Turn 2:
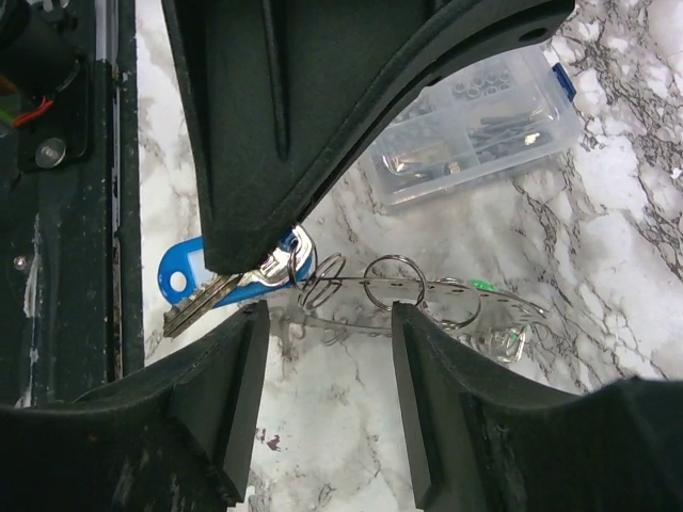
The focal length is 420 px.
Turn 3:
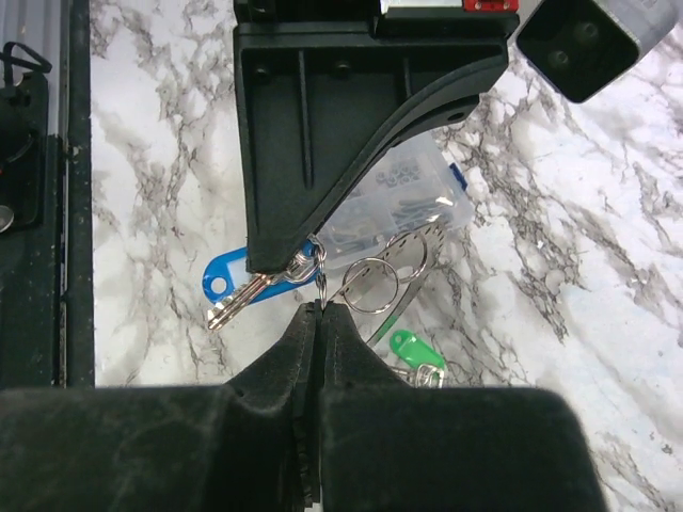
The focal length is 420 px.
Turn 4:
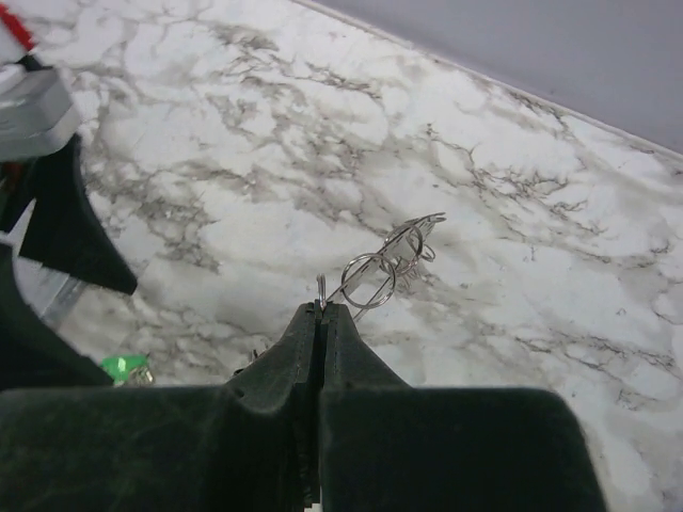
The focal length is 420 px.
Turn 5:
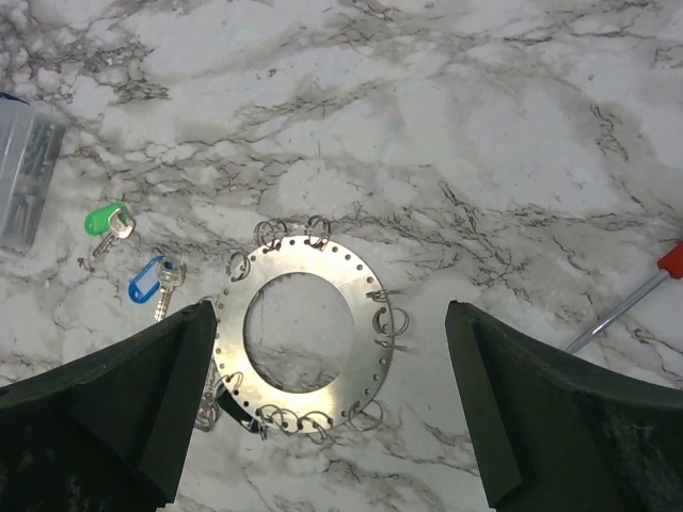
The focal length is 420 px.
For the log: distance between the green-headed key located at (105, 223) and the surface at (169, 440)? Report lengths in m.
0.33 meters
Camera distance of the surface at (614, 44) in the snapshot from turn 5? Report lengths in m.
0.26 meters
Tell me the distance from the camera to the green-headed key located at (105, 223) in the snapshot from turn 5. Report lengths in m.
0.38 meters
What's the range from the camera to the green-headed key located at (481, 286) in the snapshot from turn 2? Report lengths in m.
0.28 meters
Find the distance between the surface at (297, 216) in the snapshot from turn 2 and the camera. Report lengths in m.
0.11 meters
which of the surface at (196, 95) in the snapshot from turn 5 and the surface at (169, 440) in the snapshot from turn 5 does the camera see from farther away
the surface at (196, 95) in the snapshot from turn 5
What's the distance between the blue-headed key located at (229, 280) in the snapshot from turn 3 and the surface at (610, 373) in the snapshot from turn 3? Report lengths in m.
0.33 meters
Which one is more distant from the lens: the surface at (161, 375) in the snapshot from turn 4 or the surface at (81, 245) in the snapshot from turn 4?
the surface at (161, 375) in the snapshot from turn 4
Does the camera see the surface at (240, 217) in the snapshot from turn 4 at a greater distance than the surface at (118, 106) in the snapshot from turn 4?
no
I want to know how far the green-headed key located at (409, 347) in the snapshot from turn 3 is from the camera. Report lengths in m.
0.34 meters
